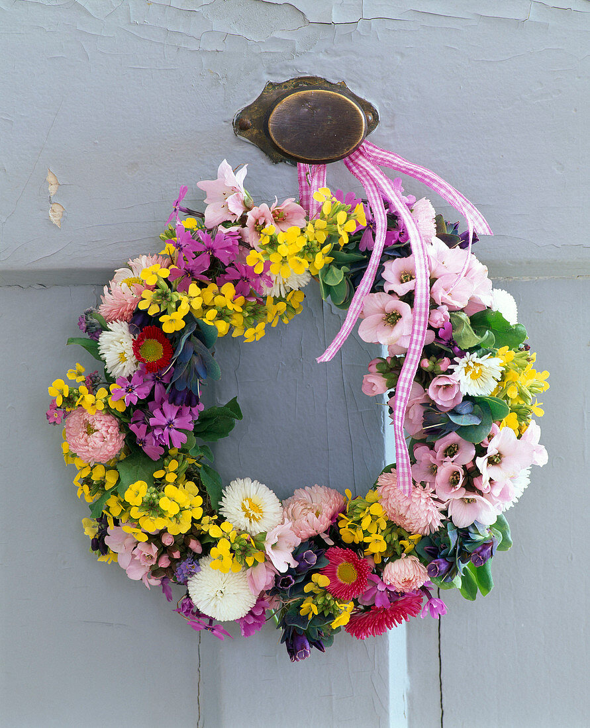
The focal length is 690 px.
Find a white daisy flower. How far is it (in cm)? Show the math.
Position in the image: (220, 591)
Opposite edges: (191, 576), (250, 609)
Size in the image = √((250 − 191)² + (609 − 576)²) = 68 px
True size ≈ 3.9 cm
Distance from the camera = focal length × true size / size in the image = 690 × 3.9 / 68 = 39.6 cm
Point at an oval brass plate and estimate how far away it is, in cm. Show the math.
Position in the image: (306, 121)
Opposite edges: (234, 122), (378, 119)
Size in the image = √((378 − 234)² + (122 − 119)²) = 144 px
True size ≈ 7.7 cm
Distance from the camera = focal length × true size / size in the image = 690 × 7.7 / 144 = 36.9 cm
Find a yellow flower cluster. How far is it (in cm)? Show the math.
Position in the image: (520, 387)
Opposite edges: (518, 351), (522, 431)
Size in the image = √((522 − 518)² + (431 − 351)²) = 80 px
True size ≈ 4.4 cm
Distance from the camera = focal length × true size / size in the image = 690 × 4.4 / 80 = 38.0 cm
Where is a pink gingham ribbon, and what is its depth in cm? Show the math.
Position in the image: (420, 310)
Opposite edges: (383, 150), (408, 494)
Size in the image = √((408 − 383)² + (494 − 150)²) = 345 px
True size ≈ 18.5 cm
Distance from the camera = focal length × true size / size in the image = 690 × 18.5 / 345 = 37.0 cm
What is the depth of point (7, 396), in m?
0.438
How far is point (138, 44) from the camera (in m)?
0.408
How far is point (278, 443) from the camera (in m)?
0.448
